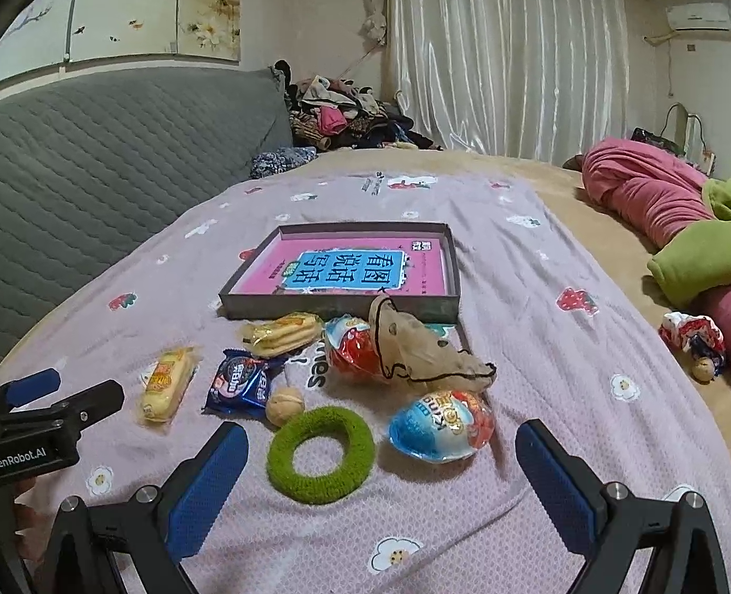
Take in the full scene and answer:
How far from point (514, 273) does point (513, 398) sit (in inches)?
9.42

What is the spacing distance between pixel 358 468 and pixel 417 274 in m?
0.305

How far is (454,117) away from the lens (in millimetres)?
2196

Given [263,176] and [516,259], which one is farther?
[263,176]

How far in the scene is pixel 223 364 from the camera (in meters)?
0.290

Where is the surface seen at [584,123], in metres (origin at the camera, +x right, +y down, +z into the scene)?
(1.883, -1.614, 2.065)

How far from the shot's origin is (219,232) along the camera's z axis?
653mm

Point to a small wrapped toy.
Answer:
[693, 343]

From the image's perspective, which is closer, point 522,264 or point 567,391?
point 567,391

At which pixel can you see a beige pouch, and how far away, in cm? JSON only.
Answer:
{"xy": [417, 351], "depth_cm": 21.6}

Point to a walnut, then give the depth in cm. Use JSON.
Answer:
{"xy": [284, 405], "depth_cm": 23.5}

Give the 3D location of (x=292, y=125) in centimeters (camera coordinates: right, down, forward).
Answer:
(-44.8, -103.8, 171.4)

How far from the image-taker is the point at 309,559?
0.479 feet

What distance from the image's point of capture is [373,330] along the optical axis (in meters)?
0.240

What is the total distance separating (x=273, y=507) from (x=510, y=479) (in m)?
0.167

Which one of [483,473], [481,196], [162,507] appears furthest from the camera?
[481,196]

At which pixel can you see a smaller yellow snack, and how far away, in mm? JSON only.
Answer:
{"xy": [281, 333], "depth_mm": 305}

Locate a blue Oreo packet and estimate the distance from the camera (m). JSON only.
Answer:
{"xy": [243, 380], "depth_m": 0.267}

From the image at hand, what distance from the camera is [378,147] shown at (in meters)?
1.771

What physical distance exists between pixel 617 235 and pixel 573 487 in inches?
30.46

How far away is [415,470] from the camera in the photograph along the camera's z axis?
0.198m

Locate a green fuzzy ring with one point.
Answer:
(321, 454)

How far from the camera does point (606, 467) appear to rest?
0.166m
